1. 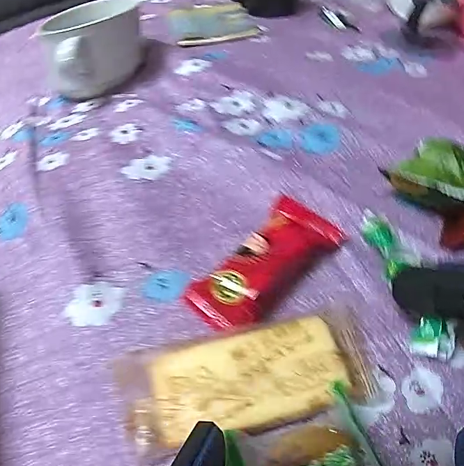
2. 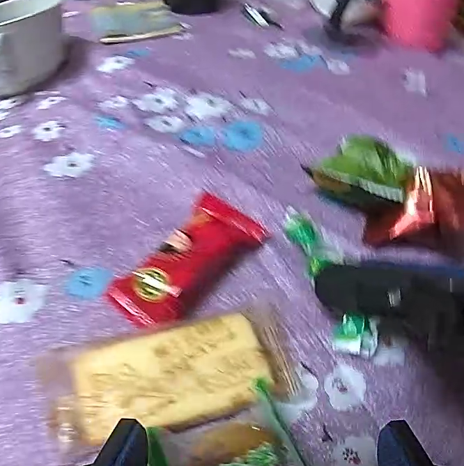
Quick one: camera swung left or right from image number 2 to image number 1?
left
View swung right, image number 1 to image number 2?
yes
